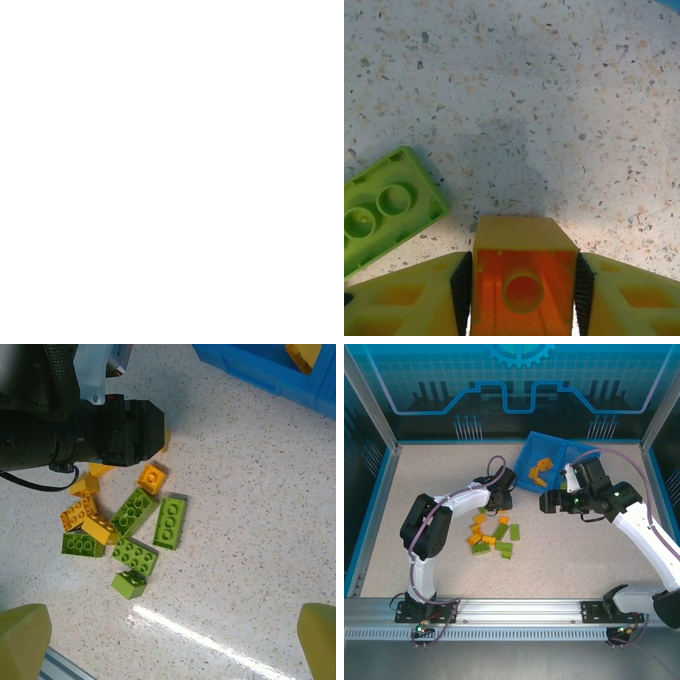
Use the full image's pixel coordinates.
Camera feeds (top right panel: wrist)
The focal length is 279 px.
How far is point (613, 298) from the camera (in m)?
0.061
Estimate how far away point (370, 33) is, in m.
0.114
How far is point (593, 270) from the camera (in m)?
0.074
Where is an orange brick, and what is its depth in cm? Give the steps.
Pixel: (523, 282)
Edges: (473, 275), (574, 279)
Span in the image = √((574 − 473)² + (279 − 275)²) = 101 px
Physical span ≈ 3.0 cm
Distance = focal length × physical span ÷ span in the image = 279 × 3.0 ÷ 101 = 8.3 cm
